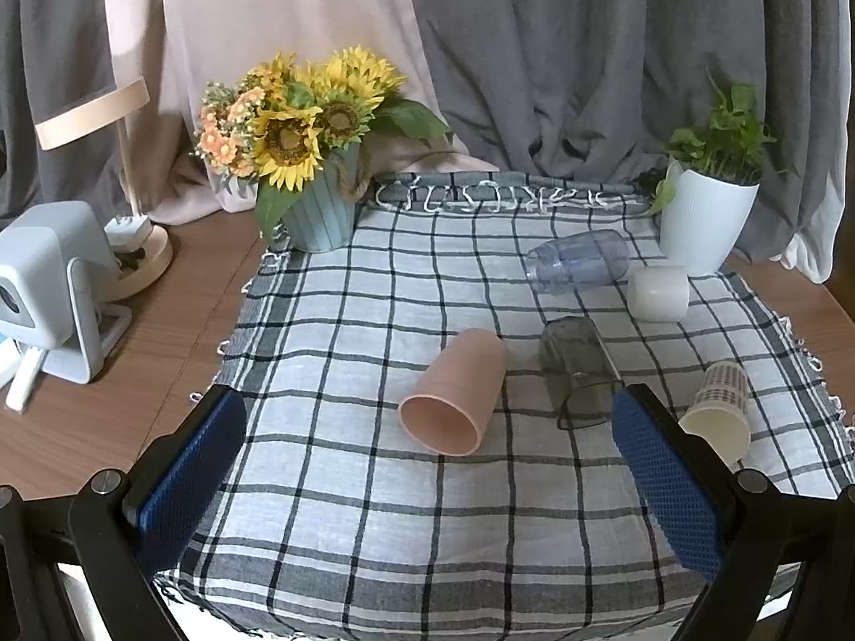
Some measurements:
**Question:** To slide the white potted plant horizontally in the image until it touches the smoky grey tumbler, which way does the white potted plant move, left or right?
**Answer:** left

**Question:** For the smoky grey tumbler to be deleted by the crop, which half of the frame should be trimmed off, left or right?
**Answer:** right

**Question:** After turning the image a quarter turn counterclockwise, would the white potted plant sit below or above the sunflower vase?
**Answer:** above

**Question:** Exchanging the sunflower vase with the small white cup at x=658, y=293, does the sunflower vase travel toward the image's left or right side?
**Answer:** right

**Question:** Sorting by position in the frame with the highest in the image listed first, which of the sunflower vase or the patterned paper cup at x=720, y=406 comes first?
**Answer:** the sunflower vase

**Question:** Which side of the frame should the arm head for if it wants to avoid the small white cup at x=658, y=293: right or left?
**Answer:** left

